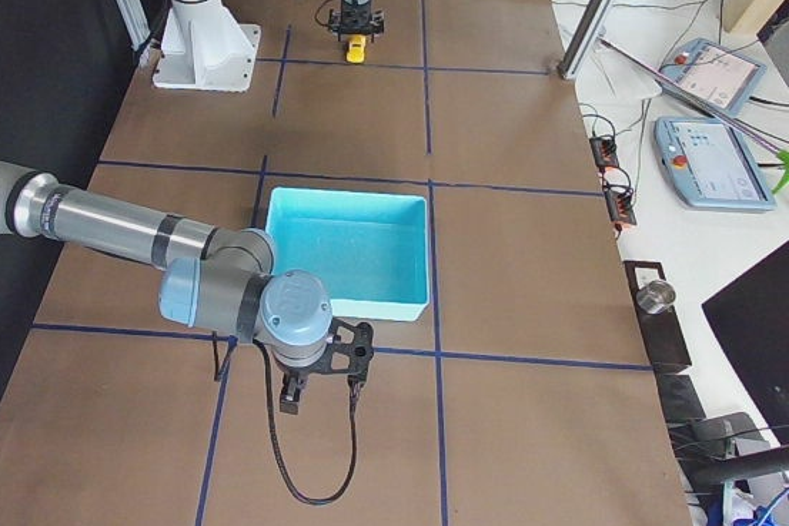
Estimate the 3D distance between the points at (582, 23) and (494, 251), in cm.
64.8
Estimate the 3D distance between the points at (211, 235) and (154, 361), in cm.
42.3
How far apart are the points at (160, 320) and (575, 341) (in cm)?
81.4
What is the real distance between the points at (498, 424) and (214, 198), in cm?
74.5
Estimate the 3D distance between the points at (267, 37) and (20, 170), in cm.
93.7
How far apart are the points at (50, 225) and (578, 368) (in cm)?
93.8
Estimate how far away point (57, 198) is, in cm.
72.6
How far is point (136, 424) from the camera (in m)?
0.936
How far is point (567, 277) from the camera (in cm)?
110.1
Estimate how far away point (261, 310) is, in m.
0.572
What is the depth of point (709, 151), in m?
1.418
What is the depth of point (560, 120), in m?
1.354
